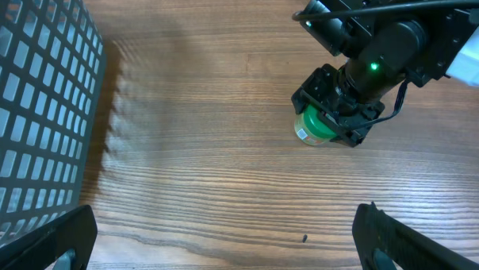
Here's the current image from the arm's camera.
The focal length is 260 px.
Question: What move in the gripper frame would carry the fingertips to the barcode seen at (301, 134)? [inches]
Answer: right by 5.0; down by 5.0; forward by 12.2

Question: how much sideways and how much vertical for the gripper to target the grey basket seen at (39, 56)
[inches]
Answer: left by 8.2; up by 0.7

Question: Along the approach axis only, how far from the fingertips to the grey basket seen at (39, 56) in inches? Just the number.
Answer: 8.6

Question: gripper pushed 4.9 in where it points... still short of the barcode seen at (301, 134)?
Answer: Yes

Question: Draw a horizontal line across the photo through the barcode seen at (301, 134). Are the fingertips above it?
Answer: No

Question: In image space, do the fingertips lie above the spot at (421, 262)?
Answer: Yes

